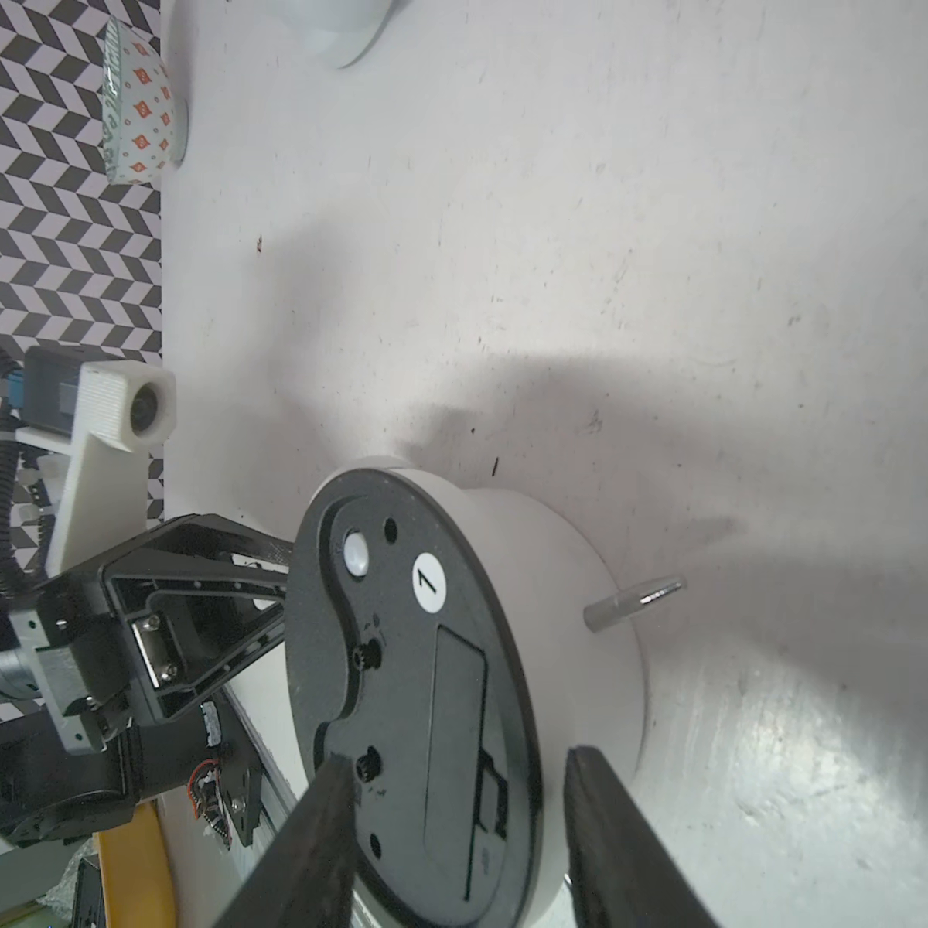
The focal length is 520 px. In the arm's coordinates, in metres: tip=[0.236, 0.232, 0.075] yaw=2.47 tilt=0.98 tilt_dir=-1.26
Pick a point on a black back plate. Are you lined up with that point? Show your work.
Black back plate: pixel (411, 684)
Where the gripper would land if lowered vertically: (454, 768)
Offset right in the picture ≈ -0.013 m
Offset up in the picture ≈ 0.011 m
Picture right, in the arm's axes = (cos(yaw), sin(yaw)) = (cos(2.47), sin(2.47)) = (-0.783, 0.622)
Picture up, in the arm's axes = (-sin(yaw), cos(yaw)) = (-0.622, -0.783)
Move = offset right × picture right + offset up × picture up = -0.013 × (-0.783, 0.622) + 0.011 × (-0.622, -0.783) = (0.003, -0.017) m
Goal = tip + move = (0.236, 0.232) + (0.003, -0.017) = (0.239, 0.215) m
Length of the move = √(0.003² + (-0.017)²) = 0.017 m
Lined up (within 0.02 m)? 0.017 < 0.02, so yes
